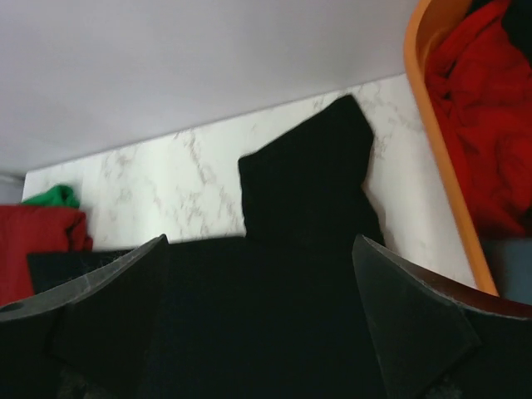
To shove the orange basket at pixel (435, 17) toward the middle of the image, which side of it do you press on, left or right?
right
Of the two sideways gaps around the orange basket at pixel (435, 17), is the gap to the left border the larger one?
yes
